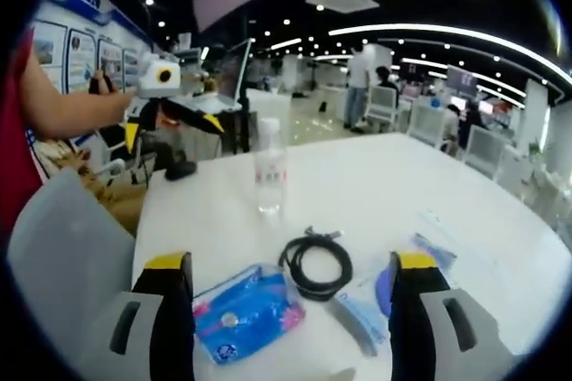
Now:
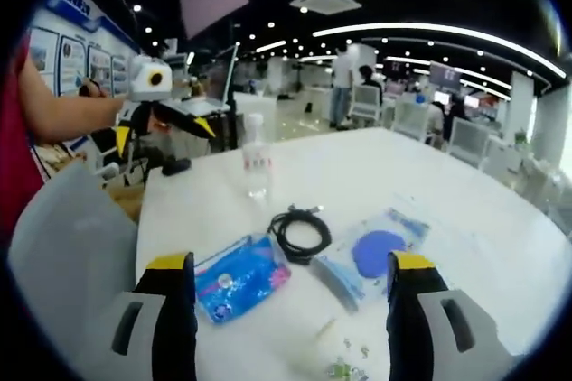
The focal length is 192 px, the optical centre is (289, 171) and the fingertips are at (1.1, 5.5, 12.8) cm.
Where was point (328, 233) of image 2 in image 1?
[349, 263]
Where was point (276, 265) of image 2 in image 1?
[289, 304]
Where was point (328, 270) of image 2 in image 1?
[348, 311]
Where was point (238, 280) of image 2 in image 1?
[244, 319]
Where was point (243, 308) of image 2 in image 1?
[250, 350]
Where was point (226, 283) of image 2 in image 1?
[231, 322]
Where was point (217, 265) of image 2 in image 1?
[220, 300]
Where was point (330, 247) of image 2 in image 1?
[351, 283]
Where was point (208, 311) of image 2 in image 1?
[210, 351]
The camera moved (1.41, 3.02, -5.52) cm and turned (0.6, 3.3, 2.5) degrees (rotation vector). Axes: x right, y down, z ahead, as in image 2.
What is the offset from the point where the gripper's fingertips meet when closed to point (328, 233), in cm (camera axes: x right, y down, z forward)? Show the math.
Match in image 1: (349, 263)
Lens distortion: too large to triangulate
Depth ≈ 30.5 cm
Right of the camera ≈ 6.5 cm
Down from the camera ≈ 10.3 cm
From the fingertips = (right, down, depth) − fingertips = (6.5, 10.3, 30.5) − (1.1, 5.5, 12.8) = (5.4, 4.8, 17.7) cm
If I closed now, would that point be between the fingertips? no
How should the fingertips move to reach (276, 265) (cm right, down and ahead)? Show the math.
Match in image 1: (289, 304)
Lens distortion: too large to triangulate
Depth ≈ 24.0 cm
Right of the camera ≈ -1.7 cm
Down from the camera ≈ 12.9 cm
From the fingertips = (right, down, depth) − fingertips = (-1.7, 12.9, 24.0) − (1.1, 5.5, 12.8) = (-2.8, 7.4, 11.2) cm
If I closed now, would that point be between the fingertips? no
